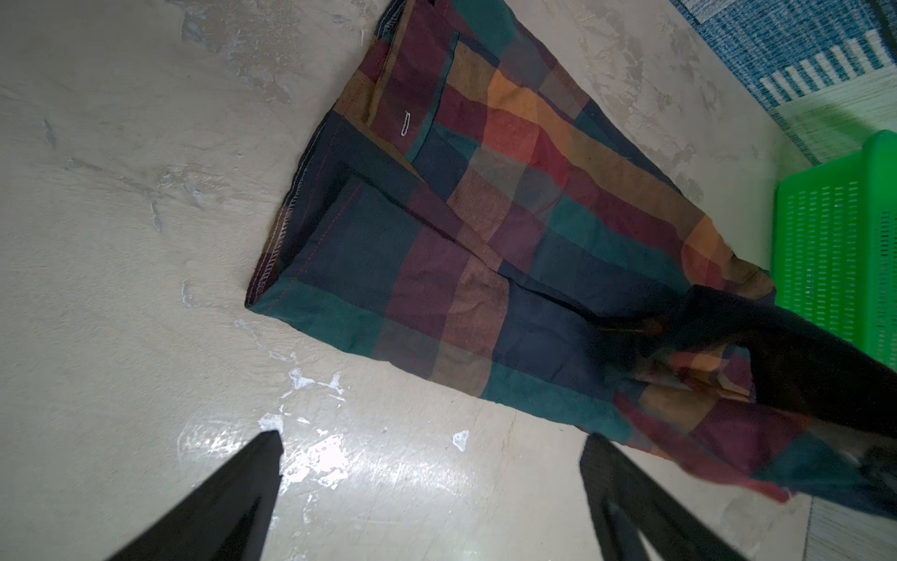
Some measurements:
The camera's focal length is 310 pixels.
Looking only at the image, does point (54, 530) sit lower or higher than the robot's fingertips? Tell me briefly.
In the image, point (54, 530) appears lower than the robot's fingertips.

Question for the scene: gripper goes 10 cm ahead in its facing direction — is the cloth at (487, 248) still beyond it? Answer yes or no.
yes

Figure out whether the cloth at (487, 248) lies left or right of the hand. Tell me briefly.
Should be right.

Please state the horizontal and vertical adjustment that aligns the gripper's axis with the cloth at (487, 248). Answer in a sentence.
It's 5.4 cm right and 2.3 cm down in the gripper's frame.

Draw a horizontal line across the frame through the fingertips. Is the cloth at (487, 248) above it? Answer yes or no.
Yes.

